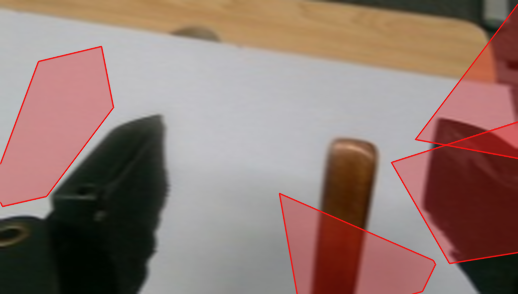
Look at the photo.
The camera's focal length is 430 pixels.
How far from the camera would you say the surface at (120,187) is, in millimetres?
74 millimetres
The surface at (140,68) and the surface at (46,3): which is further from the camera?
The surface at (46,3)
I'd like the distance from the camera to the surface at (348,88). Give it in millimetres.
313 millimetres
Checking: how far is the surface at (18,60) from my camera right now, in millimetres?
332 millimetres
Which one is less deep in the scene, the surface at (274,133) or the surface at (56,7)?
The surface at (274,133)
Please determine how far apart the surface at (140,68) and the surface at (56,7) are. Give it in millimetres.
152 millimetres
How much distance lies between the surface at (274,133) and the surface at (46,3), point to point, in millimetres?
283 millimetres
